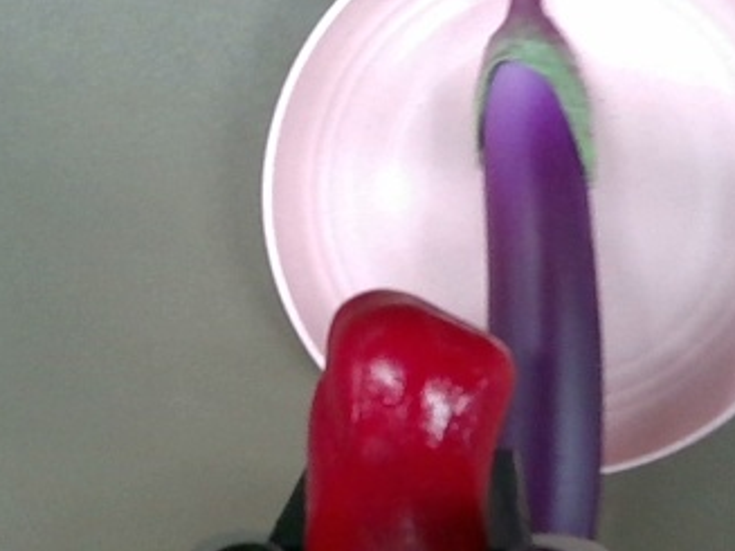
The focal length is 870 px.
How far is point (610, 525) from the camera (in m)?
0.34
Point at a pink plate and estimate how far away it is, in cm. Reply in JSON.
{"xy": [722, 165], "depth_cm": 31.6}
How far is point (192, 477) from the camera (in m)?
0.33
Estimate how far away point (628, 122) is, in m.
0.31
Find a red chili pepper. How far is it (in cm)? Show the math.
Position in the image: (412, 394)
Endpoints: (308, 506), (484, 529)
Span in pixels = √((484 − 308)² + (529 − 506)²) = 177 px
True span ≈ 2.4 cm
Distance from the camera = focal length × true span / span in pixels = 870 × 2.4 / 177 = 11.8 cm
